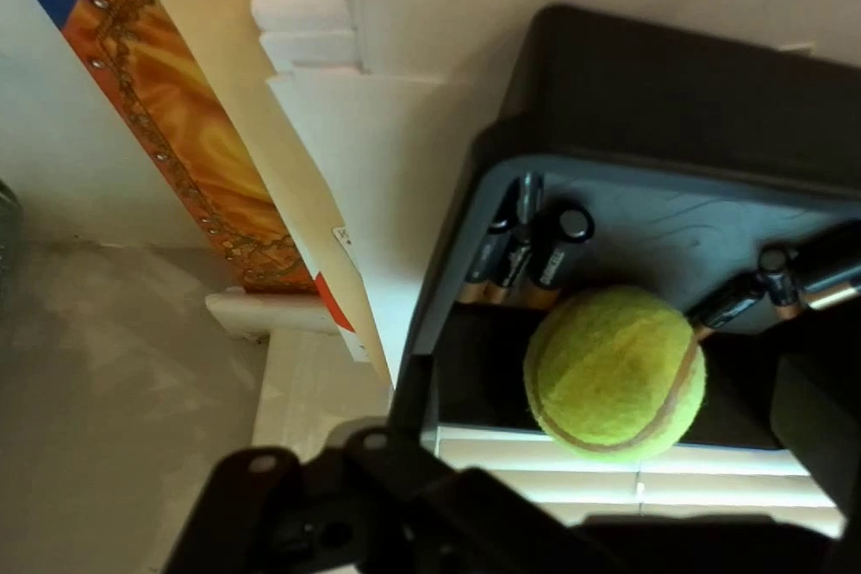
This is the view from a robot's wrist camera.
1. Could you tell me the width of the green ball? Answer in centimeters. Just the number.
6
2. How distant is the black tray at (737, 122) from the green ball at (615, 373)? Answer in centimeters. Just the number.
11
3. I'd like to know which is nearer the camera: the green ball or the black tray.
black tray
